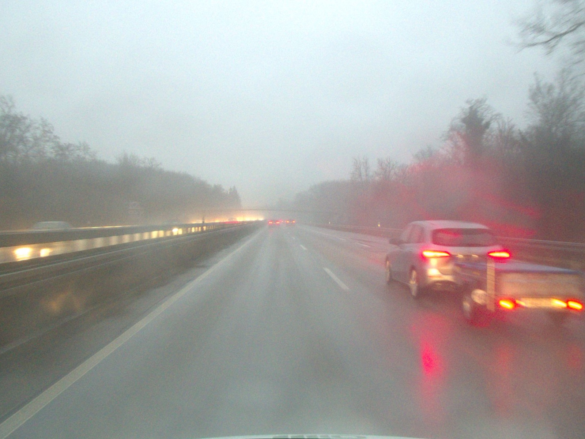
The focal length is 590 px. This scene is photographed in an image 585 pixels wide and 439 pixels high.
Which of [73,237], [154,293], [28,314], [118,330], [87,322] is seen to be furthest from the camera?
[154,293]

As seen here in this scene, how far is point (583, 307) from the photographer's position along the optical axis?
712 centimetres

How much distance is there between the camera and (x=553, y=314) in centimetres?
704

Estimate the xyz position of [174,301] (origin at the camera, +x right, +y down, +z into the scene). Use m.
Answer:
(-2.21, 1.46, 11.08)

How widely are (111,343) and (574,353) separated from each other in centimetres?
554

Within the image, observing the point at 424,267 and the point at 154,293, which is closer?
the point at 424,267

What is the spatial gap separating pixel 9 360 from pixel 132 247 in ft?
35.5

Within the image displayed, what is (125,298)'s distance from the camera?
11.0 m

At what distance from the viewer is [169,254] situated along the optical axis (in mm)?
17212

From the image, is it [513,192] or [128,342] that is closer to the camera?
[128,342]

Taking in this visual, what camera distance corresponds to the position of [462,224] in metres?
10.3

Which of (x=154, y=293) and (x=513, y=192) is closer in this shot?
(x=513, y=192)

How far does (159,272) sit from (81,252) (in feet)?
12.0

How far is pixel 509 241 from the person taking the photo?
398 inches

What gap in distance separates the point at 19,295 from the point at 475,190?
728 cm

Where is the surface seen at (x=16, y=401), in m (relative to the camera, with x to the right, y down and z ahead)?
(-2.32, 1.46, 4.97)

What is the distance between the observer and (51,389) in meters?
5.27

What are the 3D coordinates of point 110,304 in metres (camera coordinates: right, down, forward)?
(-3.16, 1.41, 10.23)

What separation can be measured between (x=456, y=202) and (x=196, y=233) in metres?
22.2

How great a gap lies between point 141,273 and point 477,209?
23.4ft

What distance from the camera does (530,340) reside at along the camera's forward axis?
23.3ft

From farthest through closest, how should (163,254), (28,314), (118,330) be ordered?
(163,254), (118,330), (28,314)

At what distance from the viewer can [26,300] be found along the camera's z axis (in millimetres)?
8742
